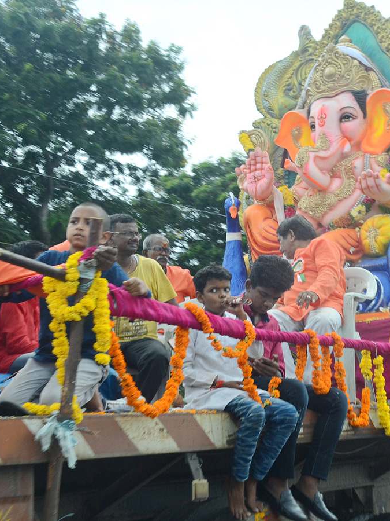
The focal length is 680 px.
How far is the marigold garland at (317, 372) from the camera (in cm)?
344.1
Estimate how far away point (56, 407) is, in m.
2.400
